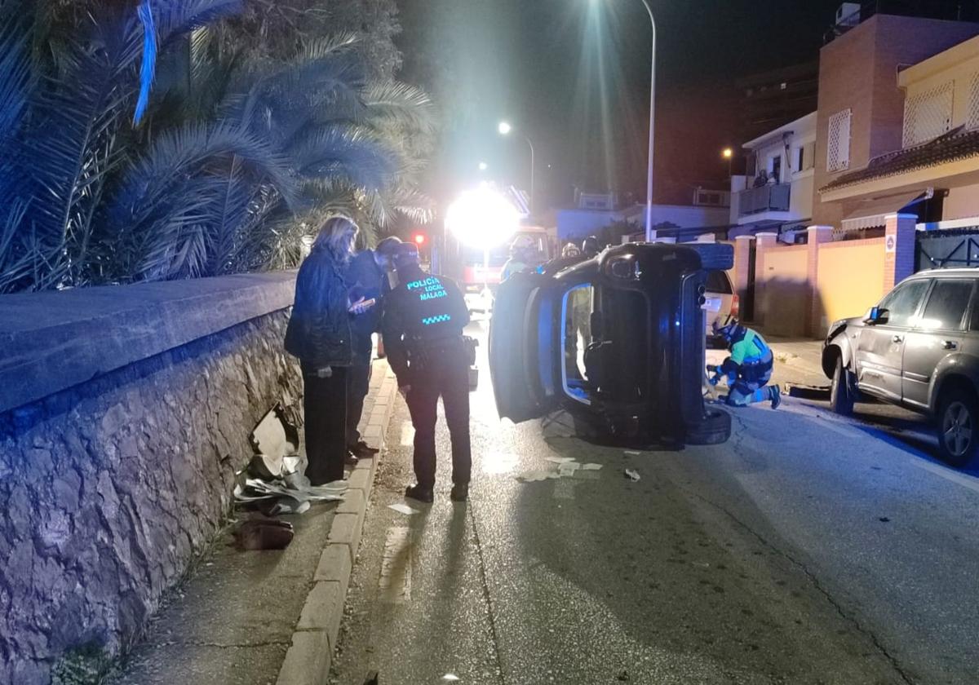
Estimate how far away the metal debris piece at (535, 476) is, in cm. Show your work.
Edge pixels: (516, 479), (560, 473)
Real span ≈ 39.6 cm
Span in pixels = √((560 − 516)² + (479 − 473)²) = 44 px
Focal length ≈ 770 px
Distance = focal length × real span / span in pixels = 770 × 39.6 / 44 = 693.0 cm
